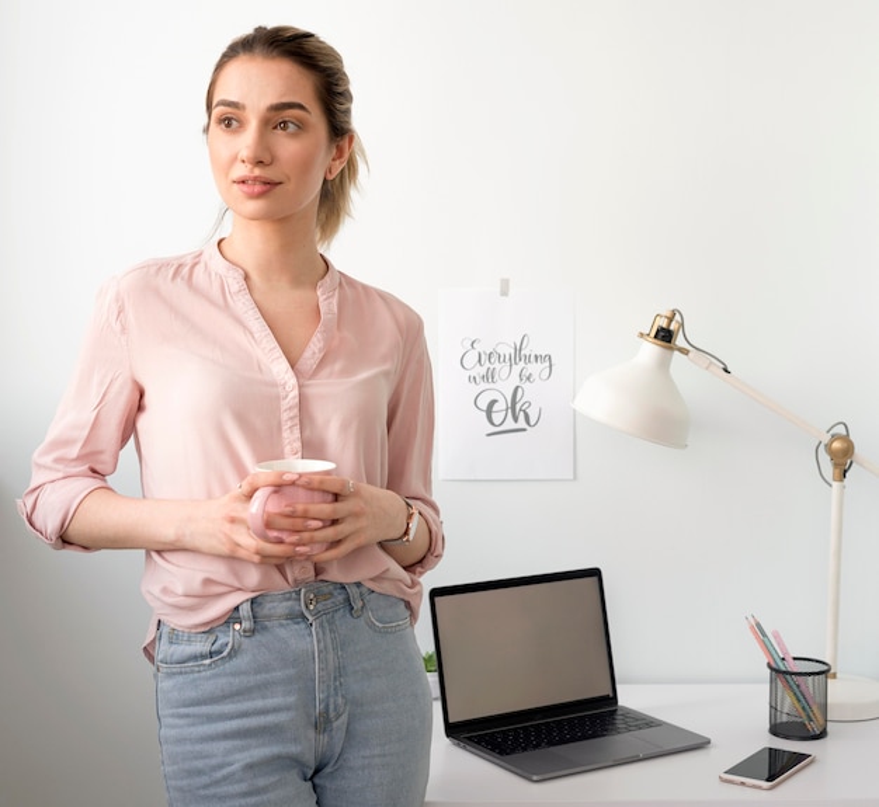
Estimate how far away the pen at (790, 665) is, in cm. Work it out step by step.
Edge pixels: (770, 636), (819, 733)
Actual size across the view ~ 14.5 cm
Apparent size = sqrt((819 - 770)**2 + (733 - 636)**2) = 109 px
Focal length ~ 1110 px
Depth = focal length * actual size / apparent size = 1110 * 14.5 / 109 = 147.7 cm
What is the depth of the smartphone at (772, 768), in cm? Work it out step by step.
Edge pixels: (719, 778), (814, 757)
Actual size across the view ~ 12.0 cm
Apparent size = sqrt((814 - 719)**2 + (778 - 757)**2) = 97 px
Depth = focal length * actual size / apparent size = 1110 * 12.0 / 97 = 137.3 cm
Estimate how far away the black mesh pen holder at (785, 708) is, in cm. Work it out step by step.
Edge pixels: (797, 656), (797, 740)
Actual size across the view ~ 11.3 cm
Apparent size = 740 - 656 = 84 px
Depth = focal length * actual size / apparent size = 1110 * 11.3 / 84 = 149.3 cm
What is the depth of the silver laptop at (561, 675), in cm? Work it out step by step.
Edge pixels: (431, 590), (709, 744)
Actual size across the view ~ 44.2 cm
Apparent size = sqrt((709 - 431)**2 + (744 - 590)**2) = 318 px
Depth = focal length * actual size / apparent size = 1110 * 44.2 / 318 = 154.3 cm
